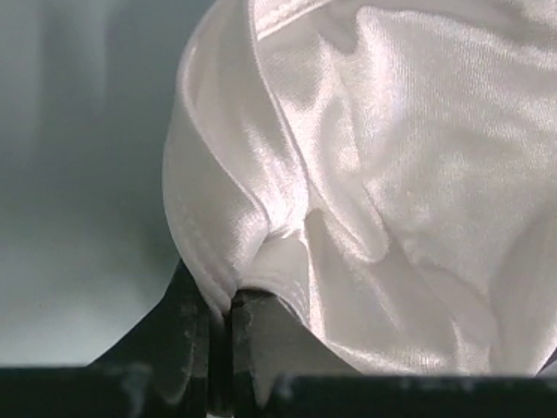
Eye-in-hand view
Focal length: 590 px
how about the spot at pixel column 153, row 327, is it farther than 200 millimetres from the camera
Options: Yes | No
No
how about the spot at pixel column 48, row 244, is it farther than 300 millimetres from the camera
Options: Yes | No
No
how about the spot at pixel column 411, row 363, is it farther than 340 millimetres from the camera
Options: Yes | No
No
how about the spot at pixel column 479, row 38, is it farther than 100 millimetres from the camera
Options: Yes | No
Yes
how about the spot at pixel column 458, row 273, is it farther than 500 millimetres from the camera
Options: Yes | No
No
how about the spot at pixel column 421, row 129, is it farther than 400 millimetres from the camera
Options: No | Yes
No
